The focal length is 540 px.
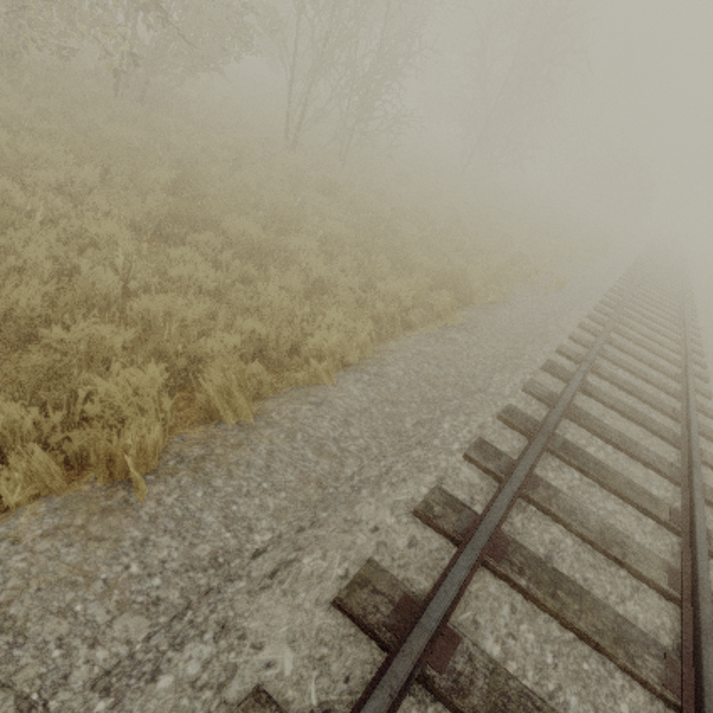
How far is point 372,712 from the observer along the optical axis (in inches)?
95.7

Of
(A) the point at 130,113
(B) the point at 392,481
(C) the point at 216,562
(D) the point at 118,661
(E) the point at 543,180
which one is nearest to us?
(D) the point at 118,661

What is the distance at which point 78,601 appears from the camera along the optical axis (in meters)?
2.84

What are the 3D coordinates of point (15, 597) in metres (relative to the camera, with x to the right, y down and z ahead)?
(-1.56, 1.10, 2.77)

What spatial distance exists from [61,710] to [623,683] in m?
2.96

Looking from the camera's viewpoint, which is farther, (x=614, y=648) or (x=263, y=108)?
(x=263, y=108)

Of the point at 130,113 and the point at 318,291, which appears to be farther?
the point at 130,113

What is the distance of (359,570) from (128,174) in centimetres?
744

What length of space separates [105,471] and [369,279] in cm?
573

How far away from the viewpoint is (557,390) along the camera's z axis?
6.66 meters

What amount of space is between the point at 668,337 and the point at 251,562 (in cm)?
1116

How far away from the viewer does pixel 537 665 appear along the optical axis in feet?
10.4

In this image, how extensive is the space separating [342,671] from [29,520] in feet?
6.12

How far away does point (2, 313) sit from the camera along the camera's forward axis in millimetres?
4732

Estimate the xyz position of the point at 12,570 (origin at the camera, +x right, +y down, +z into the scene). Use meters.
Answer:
(-1.64, 1.02, 2.88)

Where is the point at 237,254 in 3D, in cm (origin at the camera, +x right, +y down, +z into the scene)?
(-173, -155, 815)

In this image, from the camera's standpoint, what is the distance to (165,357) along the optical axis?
5068 millimetres

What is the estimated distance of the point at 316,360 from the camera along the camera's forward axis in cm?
553

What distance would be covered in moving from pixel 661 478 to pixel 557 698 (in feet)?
11.4

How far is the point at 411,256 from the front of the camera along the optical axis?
33.2 ft

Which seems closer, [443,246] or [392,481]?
[392,481]

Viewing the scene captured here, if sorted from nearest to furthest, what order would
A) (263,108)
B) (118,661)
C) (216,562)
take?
(118,661)
(216,562)
(263,108)
